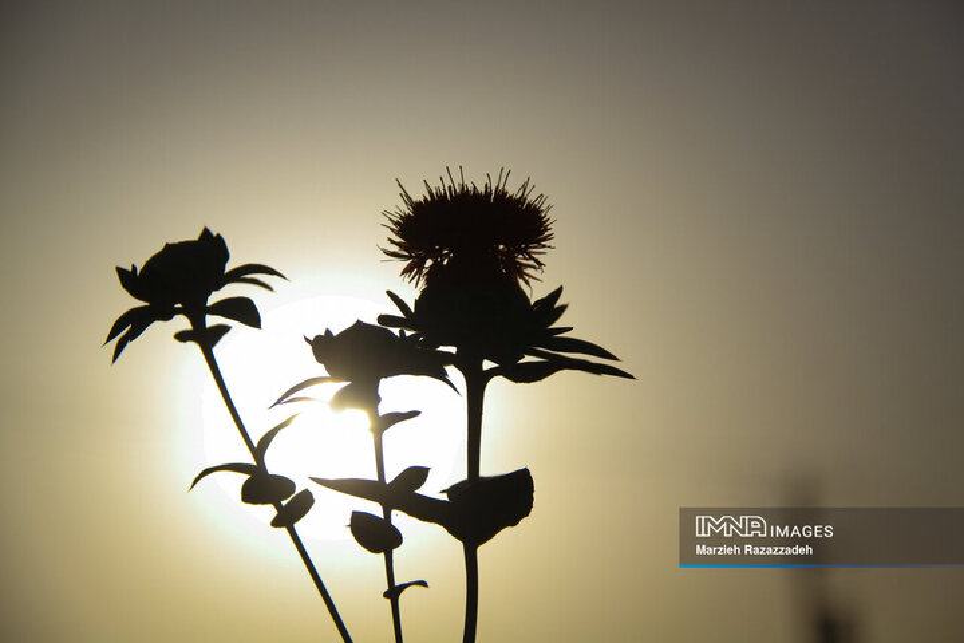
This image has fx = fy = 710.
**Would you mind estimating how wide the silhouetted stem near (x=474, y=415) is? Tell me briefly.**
Maybe 0.3 cm.

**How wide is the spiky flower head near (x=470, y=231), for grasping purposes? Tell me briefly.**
Something like 3.0 cm.

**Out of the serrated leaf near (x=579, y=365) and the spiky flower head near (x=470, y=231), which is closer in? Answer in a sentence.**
The serrated leaf is closest.

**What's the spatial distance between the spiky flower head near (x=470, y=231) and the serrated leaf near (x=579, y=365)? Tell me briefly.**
Around 6.1 cm, point to point.

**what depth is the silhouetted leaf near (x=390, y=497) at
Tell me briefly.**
About 14.1 cm from the camera.

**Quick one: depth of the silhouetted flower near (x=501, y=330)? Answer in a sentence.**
I'd say 14.9 cm.

